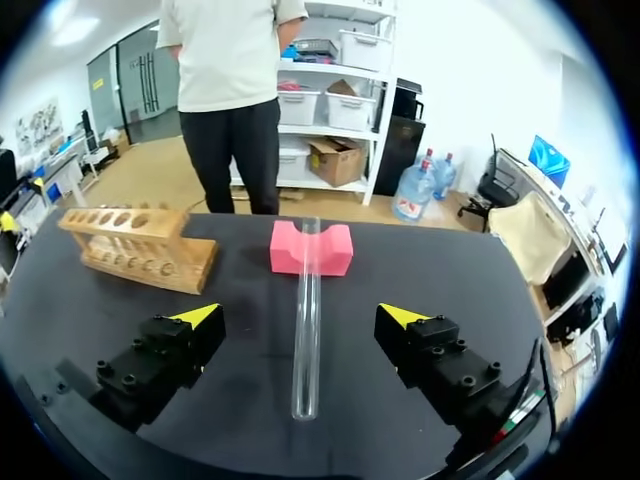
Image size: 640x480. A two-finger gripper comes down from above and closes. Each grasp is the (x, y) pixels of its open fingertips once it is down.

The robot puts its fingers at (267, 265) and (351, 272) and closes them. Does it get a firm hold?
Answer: Yes

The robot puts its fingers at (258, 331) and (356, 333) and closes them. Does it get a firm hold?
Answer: No

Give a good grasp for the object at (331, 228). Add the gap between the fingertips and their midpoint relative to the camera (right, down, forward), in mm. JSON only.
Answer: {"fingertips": [[297, 283], [300, 227]], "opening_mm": 83, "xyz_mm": [-8, 21, 235]}

